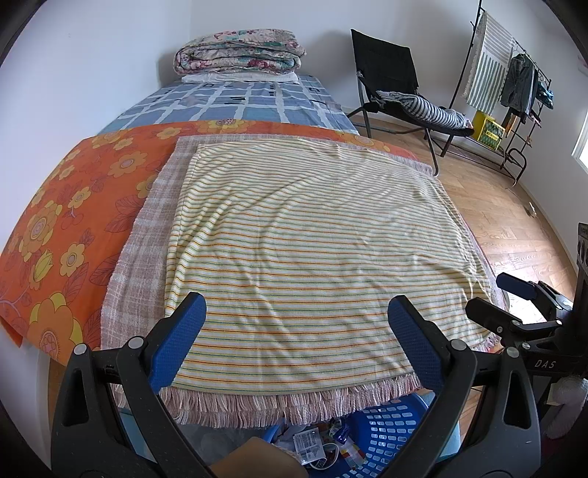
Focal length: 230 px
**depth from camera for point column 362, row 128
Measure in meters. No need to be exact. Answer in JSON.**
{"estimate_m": 1.49}

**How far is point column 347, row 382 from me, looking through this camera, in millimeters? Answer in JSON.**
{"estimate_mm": 195}

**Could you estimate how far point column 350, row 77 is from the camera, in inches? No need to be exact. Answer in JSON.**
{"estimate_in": 58}

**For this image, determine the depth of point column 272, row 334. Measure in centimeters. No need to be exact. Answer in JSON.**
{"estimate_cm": 22}

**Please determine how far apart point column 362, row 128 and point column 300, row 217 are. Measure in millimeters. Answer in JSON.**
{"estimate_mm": 1461}

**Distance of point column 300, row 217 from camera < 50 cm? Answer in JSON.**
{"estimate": true}

